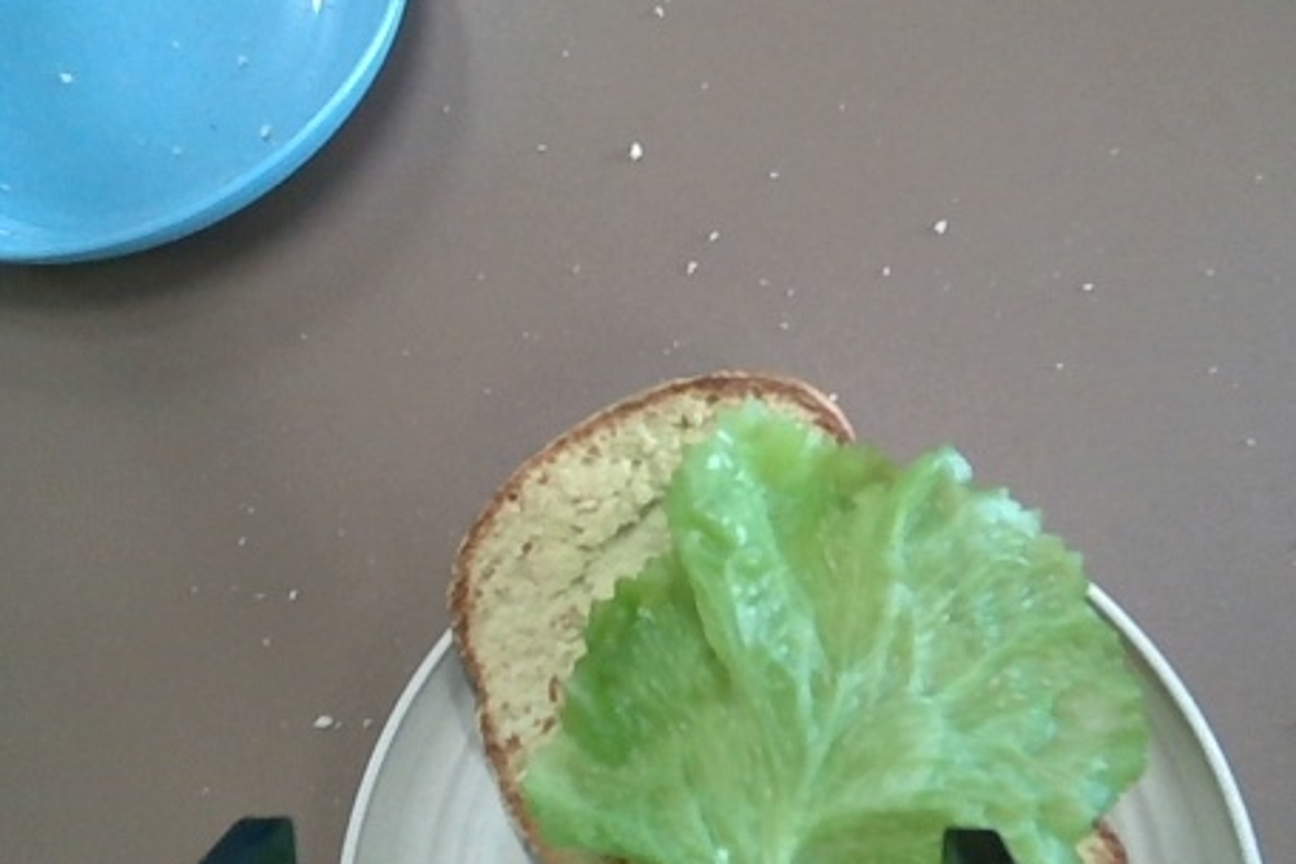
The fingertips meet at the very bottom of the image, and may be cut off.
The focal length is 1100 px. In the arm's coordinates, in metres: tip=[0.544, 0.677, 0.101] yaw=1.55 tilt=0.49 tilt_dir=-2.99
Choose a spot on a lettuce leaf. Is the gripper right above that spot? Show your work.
Lettuce leaf: pixel (859, 660)
Going straight down, the gripper lands at: (671, 856)
Gap right in the image ≈ 0.039 m
Gap up in the image ≈ 0.037 m
Image right, in the arm's axes = (cos(yaw), sin(yaw)) = (cos(1.55), sin(1.55)) = (0.021, 1.000)
Image up, in the arm's axes = (-sin(yaw), cos(yaw)) = (-1.000, 0.021)
Move = gap right · image right + gap up · image up = 0.039 · (0.021, 1.000) + 0.037 · (-1.000, 0.021) = (-0.036, 0.040) m
Target = tip + move = (0.544, 0.677) + (-0.036, 0.040) = (0.508, 0.717) m
Distance to move = √((-0.036)² + 0.040²) = 0.054 m
Lined up (within 0.02 m)? 0.054 ≥ 0.02, so no
